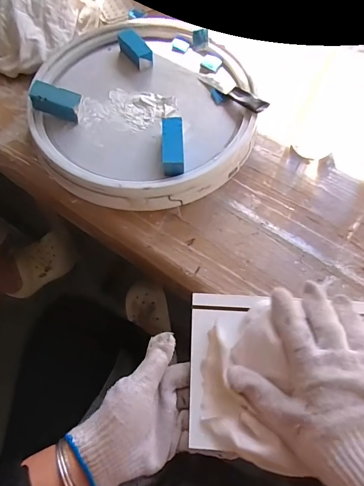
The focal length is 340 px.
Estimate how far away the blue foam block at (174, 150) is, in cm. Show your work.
Edges: (171, 117), (173, 176)
True span ~ 7.0 cm
Span in the image = sqrt((173 - 171)**2 + (176 - 117)**2) = 59 px
Distance from the camera = focal length * true span / span in the image = 340 * 7.0 / 59 = 40.3 cm
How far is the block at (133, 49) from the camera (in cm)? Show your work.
Edges: (119, 32), (152, 66)
True span ~ 6.5 cm
Span in the image = sqrt((152 - 119)**2 + (66 - 32)**2) = 47 px
Distance from the camera = focal length * true span / span in the image = 340 * 6.5 / 47 = 47.0 cm
